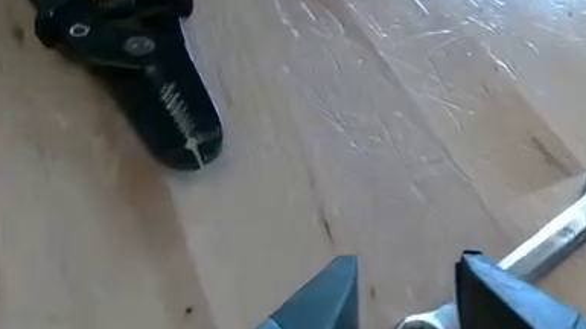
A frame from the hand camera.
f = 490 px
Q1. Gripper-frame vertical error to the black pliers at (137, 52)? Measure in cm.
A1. 4.2 centimeters up

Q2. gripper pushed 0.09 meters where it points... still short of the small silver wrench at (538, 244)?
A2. No

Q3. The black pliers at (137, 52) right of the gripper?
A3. No

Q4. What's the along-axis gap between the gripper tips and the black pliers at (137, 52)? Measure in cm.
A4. 6.7 centimeters

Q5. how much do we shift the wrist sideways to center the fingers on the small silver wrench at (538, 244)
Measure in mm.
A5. 41 millimeters right

